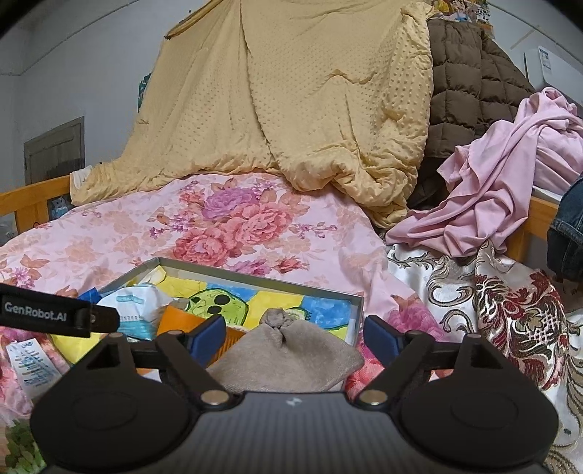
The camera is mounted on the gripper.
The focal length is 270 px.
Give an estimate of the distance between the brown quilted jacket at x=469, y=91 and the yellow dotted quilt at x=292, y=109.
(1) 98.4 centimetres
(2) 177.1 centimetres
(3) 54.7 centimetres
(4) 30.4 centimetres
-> (3)
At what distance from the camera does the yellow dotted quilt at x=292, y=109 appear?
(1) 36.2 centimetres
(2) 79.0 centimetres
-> (2)
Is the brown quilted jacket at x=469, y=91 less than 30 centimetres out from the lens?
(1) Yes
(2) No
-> (2)
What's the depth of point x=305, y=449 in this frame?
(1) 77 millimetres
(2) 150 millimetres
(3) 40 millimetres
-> (3)
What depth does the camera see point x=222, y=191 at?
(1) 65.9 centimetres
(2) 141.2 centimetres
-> (1)
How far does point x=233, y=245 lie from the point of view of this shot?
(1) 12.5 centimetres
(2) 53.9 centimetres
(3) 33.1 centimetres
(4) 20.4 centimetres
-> (2)
